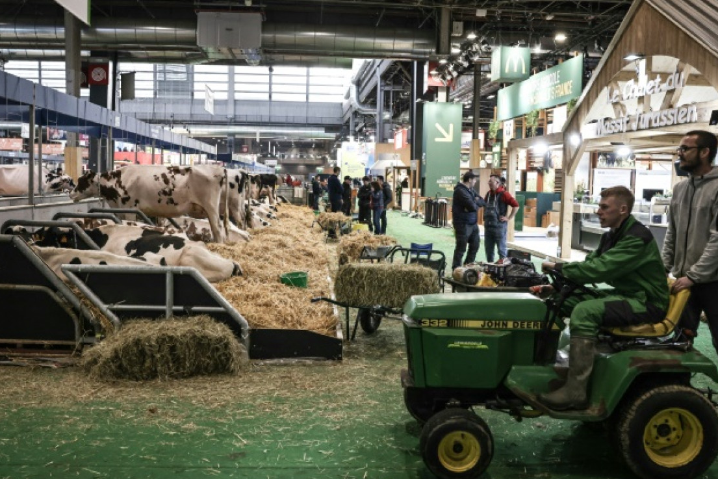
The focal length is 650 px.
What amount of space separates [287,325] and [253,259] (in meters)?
3.53

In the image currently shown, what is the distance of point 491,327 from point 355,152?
35190 millimetres

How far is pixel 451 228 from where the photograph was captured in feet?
73.2

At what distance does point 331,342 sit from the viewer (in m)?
5.94

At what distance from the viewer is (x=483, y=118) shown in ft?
145

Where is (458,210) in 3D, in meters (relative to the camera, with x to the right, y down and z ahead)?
(1.68, -0.49, 10.90)

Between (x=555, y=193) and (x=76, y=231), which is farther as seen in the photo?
(x=555, y=193)

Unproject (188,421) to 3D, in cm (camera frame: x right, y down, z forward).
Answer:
(-117, 125, 445)

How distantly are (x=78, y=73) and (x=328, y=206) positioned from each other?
38.6 feet

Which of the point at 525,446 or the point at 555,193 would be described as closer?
the point at 525,446

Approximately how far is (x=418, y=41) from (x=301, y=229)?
28.3 ft

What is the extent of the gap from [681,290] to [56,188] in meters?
16.1

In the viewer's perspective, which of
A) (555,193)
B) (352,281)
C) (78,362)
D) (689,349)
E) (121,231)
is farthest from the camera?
(555,193)

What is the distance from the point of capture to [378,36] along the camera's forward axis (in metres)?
20.6

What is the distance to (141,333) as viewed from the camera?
536 cm

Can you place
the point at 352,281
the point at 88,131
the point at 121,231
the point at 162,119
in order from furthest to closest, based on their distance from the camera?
the point at 162,119 > the point at 88,131 > the point at 121,231 > the point at 352,281

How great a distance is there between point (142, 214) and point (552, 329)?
24.3 ft

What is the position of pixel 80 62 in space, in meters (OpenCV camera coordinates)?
(-8.34, -5.31, 19.27)

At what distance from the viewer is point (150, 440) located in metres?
4.13

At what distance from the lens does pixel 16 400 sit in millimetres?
4789

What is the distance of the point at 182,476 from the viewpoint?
3639 mm

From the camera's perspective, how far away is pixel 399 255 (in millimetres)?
13565

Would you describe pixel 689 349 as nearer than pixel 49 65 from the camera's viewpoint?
Yes
